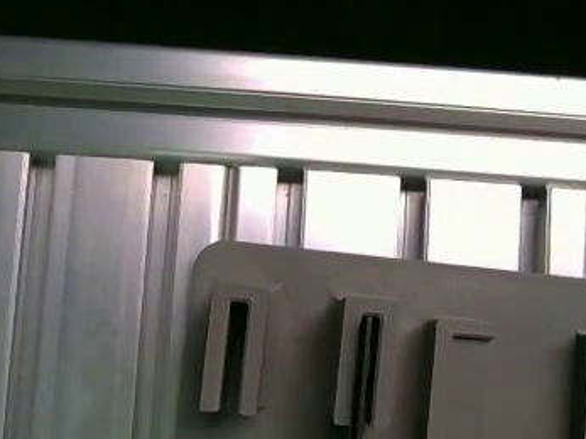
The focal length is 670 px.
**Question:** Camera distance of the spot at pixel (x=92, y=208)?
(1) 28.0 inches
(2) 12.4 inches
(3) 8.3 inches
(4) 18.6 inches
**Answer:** 3

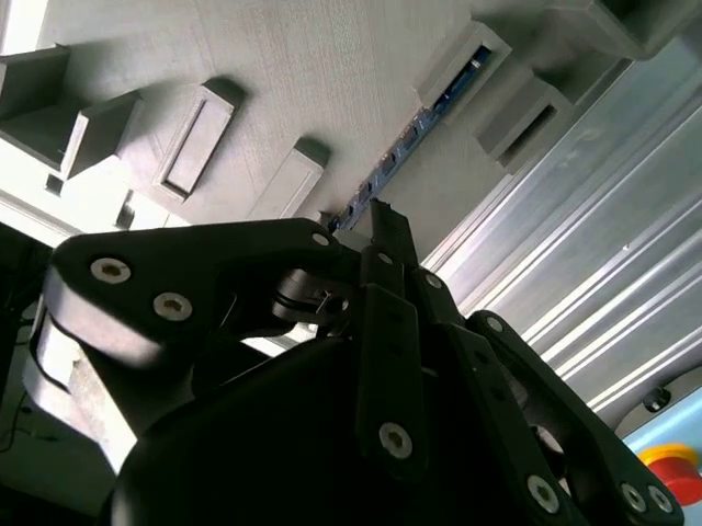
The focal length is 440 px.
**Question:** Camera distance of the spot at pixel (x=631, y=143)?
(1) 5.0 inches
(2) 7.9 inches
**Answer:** 2

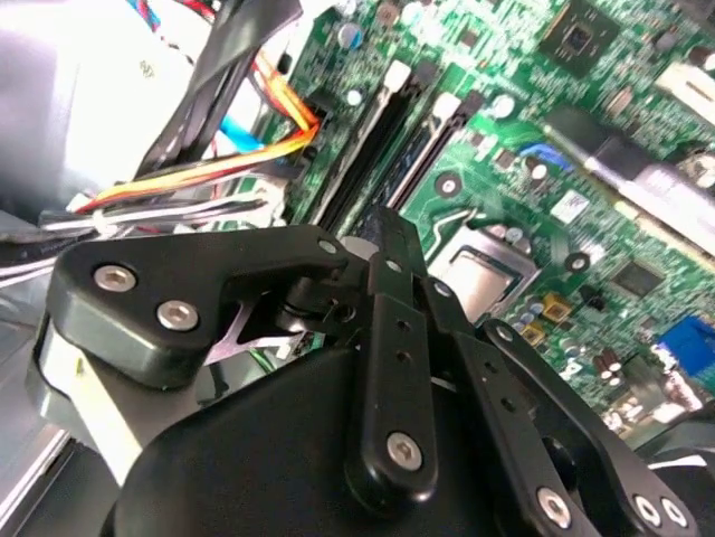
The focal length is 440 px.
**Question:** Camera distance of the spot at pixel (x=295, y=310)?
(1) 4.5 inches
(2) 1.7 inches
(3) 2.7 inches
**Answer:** 1

